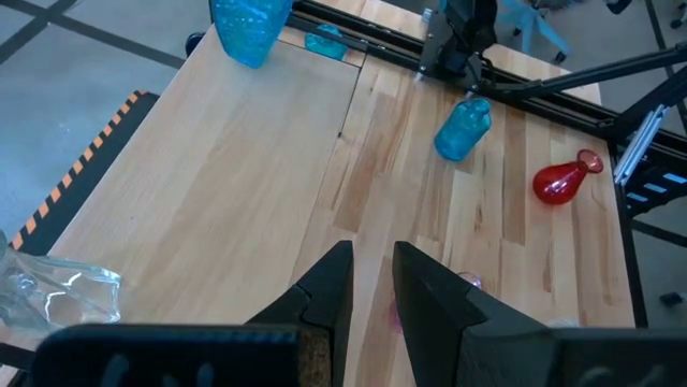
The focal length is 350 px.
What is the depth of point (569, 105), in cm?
72.3
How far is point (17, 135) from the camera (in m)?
1.363
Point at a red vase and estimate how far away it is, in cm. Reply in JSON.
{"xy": [556, 182], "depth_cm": 56.9}
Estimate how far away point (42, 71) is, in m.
1.523
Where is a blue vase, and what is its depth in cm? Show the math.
Position in the image: (466, 127)
Edges: (445, 157), (484, 99)
Size in the image = √((484 − 445)² + (157 − 99)²) = 70 px
Physical size ≈ 11.2 cm
Distance = focal length × physical size / size in the image = 350 × 11.2 / 70 = 56.0 cm
